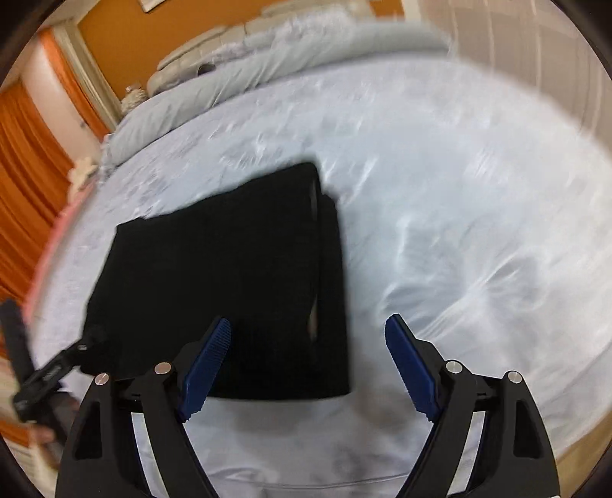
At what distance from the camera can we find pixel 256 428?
0.132 metres

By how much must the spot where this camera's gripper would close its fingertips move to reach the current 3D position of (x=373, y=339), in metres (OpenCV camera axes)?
(0.043, 0.017, 0.018)

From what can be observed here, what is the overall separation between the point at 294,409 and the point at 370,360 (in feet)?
0.198

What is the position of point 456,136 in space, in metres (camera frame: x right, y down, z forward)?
(0.197, -0.159, 0.237)

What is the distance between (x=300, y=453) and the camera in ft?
0.379

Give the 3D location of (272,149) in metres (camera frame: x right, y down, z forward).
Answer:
(-0.052, -0.166, 0.335)

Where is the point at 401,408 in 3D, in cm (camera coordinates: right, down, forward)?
(5.8, 9.1, 11.5)

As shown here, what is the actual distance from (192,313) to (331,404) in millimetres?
112

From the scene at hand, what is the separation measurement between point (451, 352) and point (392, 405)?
0.050m

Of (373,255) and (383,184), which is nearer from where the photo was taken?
(373,255)

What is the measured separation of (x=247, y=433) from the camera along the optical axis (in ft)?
0.429

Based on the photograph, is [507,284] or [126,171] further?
[126,171]

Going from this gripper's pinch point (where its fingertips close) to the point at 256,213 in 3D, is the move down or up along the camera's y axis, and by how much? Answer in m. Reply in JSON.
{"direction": "up", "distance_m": 0.070}

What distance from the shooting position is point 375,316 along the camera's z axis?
15.6cm

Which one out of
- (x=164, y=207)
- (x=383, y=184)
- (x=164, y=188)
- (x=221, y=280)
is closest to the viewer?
(x=221, y=280)

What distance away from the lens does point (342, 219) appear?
0.698 feet

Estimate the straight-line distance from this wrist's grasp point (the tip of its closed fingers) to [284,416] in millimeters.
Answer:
71

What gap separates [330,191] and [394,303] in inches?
5.34

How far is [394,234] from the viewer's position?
0.614 ft

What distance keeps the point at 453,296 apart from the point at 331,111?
370 mm

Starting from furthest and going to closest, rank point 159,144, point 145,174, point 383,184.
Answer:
point 159,144 → point 145,174 → point 383,184

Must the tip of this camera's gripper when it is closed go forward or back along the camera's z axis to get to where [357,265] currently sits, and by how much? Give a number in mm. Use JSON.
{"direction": "forward", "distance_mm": 54}

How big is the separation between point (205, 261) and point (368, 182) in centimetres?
17.2

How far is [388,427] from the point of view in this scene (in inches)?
4.38

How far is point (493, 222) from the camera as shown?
162mm

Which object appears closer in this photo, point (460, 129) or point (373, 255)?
point (373, 255)

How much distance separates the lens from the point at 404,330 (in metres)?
0.095
